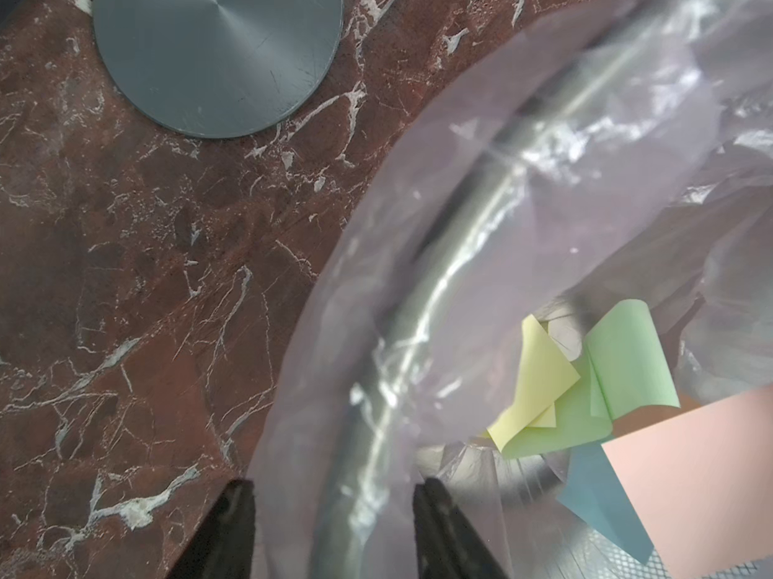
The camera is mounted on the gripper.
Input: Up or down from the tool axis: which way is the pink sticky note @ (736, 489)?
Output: down
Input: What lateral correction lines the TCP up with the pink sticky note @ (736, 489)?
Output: right by 16.5 cm
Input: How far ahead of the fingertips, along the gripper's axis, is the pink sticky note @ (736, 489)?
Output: 4.9 cm
